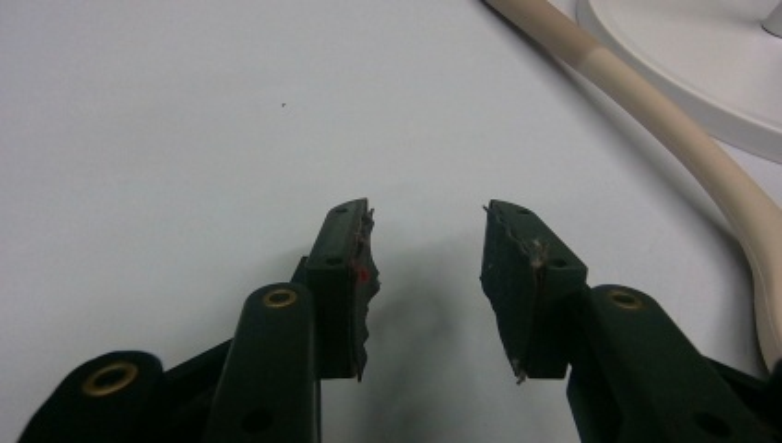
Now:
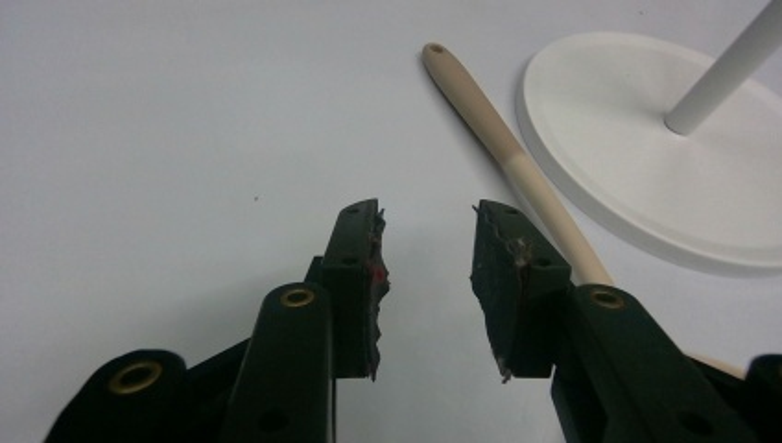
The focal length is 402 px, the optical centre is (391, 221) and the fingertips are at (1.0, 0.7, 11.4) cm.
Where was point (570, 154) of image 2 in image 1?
[655, 57]
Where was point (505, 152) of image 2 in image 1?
[577, 49]
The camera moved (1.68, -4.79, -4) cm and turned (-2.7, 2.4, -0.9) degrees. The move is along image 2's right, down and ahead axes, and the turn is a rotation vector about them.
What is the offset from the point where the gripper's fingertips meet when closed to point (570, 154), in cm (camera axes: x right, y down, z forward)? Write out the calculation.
In image 1: (655, 57)
Lens distortion: small
Without the rotation = (655, 57) rotated by (2.7, -2.4, 0.9) degrees = (639, 43)
Parallax in y = 43 - 154 = -111 px
Pixels from centre = 43 - 221 = -178 px
Depth = (focal length * move down - pixels from centre * move ahead) / parallax = (402 * (-4.79) - (-178) * (-4)) / (-111) = (-1925.58 - 712) / (-111) = -2637.58 / (-111) = 23.8 cm
Right of the camera = (x - centre x) * depth / focal length = (570 - 391) * 23.8 / 402 = 10.6 cm
Down from the camera = (y - centre y) * depth / focal length = (154 - 221) * 23.8 / 402 = -4.0 cm
From the fingertips = (right, down, depth) - fingertips = (10.6, -4.0, 23.8) - (1.0, 0.7, 11.4) = (9.6, -4.7, 12.4) cm
If I closed now, would that point be between the fingertips? no
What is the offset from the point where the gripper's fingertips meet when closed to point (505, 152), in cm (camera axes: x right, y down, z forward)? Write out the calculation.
In image 1: (577, 49)
Lens distortion: small
Without the rotation = (577, 49) rotated by (2.7, -2.4, 0.9) degrees = (563, 32)
Parallax in y = 32 - 152 = -120 px
Pixels from centre = 32 - 221 = -189 px
Depth = (focal length * move down - pixels from centre * move ahead) / parallax = (402 * (-4.79) - (-189) * (-4)) / (-120) = (-1925.58 - 756) / (-120) = -2681.58 / (-120) = 22.3 cm
Right of the camera = (x - centre x) * depth / focal length = (505 - 391) * 22.3 / 402 = 6.3 cm
Down from the camera = (y - centre y) * depth / focal length = (152 - 221) * 22.3 / 402 = -3.8 cm
From the fingertips = (right, down, depth) - fingertips = (6.3, -3.8, 22.3) - (1.0, 0.7, 11.4) = (5.3, -4.5, 10.9) cm
If I closed now, would that point be between the fingertips? no
